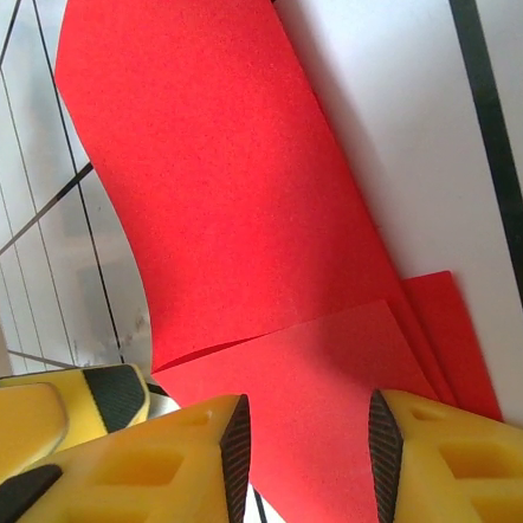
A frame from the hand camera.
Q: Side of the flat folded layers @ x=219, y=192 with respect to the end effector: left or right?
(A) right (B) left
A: (B) left
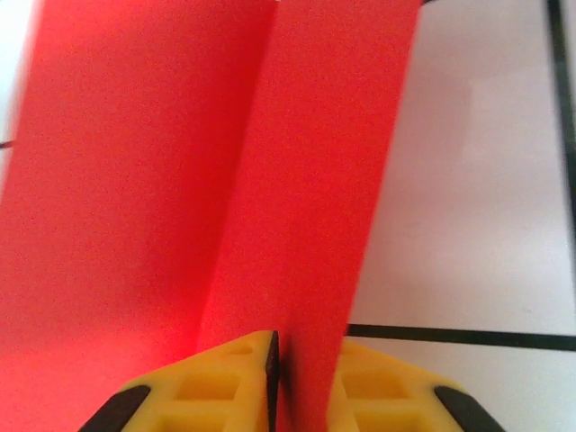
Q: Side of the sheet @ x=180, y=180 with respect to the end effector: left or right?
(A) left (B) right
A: (A) left
